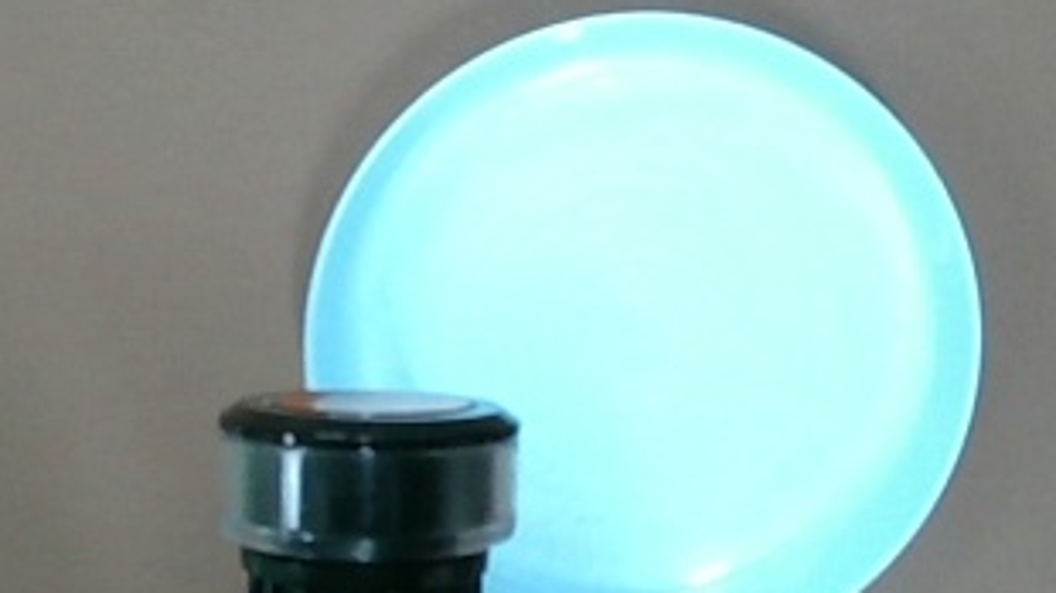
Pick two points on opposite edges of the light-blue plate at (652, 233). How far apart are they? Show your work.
Physical span ≈ 18.5 cm
Edge pixels: (468, 65), (853, 590)
Span in the image = √((853 − 468)² + (590 − 65)²) = 651 px
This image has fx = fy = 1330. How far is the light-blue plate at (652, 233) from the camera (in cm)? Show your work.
Depth = focal length × physical span / span in the image = 1330 × 18.5 / 651 = 37.8 cm
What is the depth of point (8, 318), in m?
0.391
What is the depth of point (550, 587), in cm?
38.9
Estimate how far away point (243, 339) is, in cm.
38.9
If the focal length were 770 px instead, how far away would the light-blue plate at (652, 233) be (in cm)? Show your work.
Depth = focal length × physical span / span in the image = 770 × 18.5 / 651 = 21.9 cm
